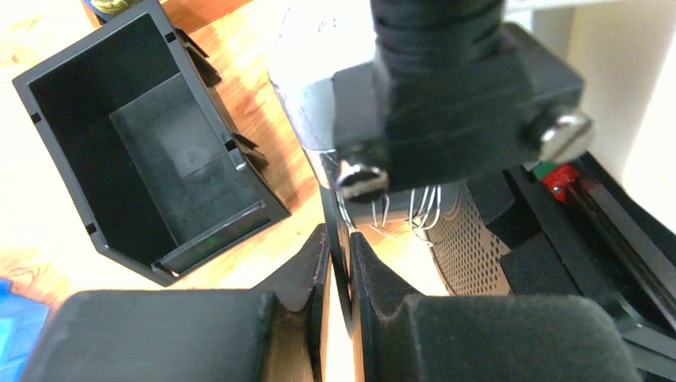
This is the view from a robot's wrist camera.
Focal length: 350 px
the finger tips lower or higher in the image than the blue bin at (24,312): higher
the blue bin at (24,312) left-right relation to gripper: left
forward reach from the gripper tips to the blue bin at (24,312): 22 mm
